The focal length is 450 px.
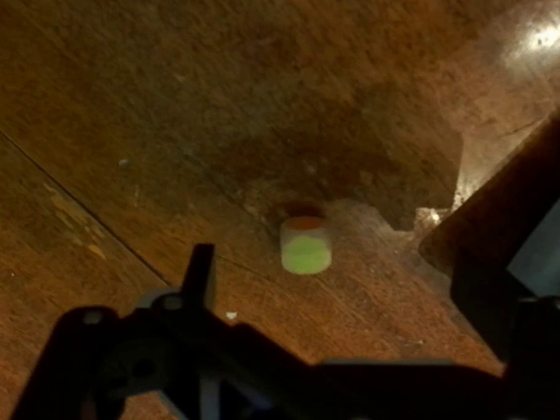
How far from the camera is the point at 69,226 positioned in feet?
0.663

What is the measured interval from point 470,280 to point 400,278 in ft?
0.176

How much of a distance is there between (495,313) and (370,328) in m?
0.084

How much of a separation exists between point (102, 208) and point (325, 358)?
0.128m

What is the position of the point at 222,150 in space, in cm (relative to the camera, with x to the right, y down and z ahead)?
(-2.5, -2.5, 18.8)

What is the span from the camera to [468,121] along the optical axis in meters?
0.181

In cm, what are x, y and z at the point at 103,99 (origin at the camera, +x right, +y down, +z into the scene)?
(-7.3, -4.6, 18.2)

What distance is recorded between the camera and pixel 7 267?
21.1 centimetres

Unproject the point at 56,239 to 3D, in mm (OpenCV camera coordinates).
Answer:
(-106, 14, 205)

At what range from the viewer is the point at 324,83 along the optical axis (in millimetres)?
177

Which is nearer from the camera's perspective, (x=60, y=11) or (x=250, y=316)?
(x=60, y=11)

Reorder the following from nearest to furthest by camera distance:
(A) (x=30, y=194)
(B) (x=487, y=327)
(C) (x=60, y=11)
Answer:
(B) (x=487, y=327), (C) (x=60, y=11), (A) (x=30, y=194)

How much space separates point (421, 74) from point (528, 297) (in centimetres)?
9.0

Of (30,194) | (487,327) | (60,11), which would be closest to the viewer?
(487,327)

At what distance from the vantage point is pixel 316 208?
19.5 cm

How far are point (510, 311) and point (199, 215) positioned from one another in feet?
0.407

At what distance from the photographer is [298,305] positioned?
21.2 cm

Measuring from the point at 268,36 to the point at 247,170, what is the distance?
0.177ft

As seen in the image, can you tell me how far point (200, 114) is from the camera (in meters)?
0.183

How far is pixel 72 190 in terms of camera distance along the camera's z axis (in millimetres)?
196

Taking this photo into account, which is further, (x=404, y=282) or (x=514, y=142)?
(x=404, y=282)

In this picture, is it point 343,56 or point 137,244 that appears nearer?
point 343,56

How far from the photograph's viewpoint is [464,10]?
0.168m
